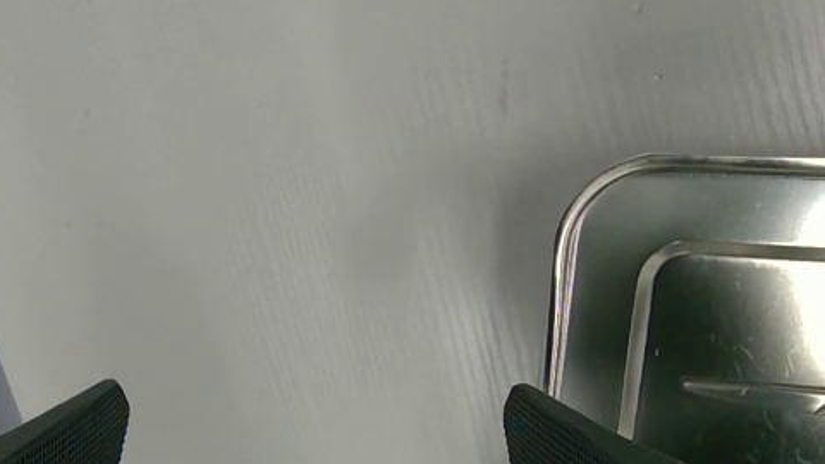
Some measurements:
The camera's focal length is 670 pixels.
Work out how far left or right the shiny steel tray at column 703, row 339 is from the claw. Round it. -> Right: 6 in
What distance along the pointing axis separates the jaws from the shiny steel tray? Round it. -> 3 in
